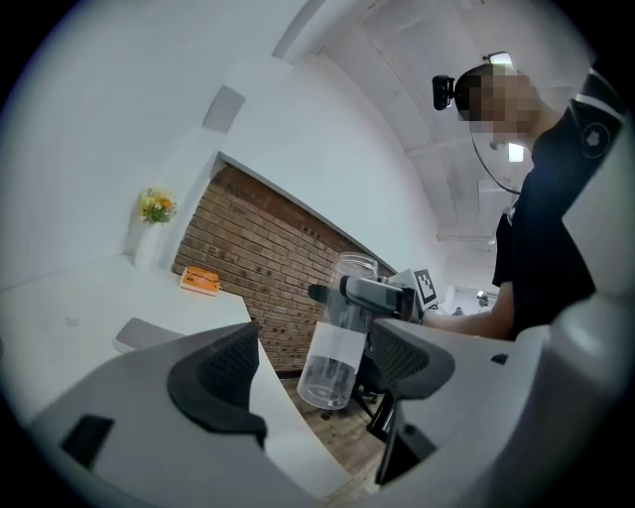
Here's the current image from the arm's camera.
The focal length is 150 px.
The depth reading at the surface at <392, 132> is 1516 mm.
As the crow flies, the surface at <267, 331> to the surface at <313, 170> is 1200 mm.
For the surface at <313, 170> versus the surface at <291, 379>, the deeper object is the surface at <291, 379>.
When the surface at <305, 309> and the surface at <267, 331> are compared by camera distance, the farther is the surface at <305, 309>.
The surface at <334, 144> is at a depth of 1020 mm.
